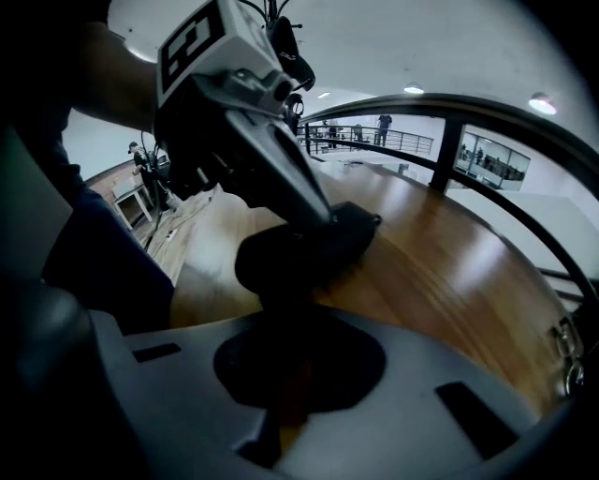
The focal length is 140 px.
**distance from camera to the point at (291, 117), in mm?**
871 millimeters or so.

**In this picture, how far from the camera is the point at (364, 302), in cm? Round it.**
About 12 centimeters from the camera.

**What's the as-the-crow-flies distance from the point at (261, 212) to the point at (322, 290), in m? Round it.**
I get 0.21 meters.

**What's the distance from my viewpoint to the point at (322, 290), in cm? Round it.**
That's 13 centimeters.

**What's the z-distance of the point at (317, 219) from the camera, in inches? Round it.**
Looks like 4 inches.

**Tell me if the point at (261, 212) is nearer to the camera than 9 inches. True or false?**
False

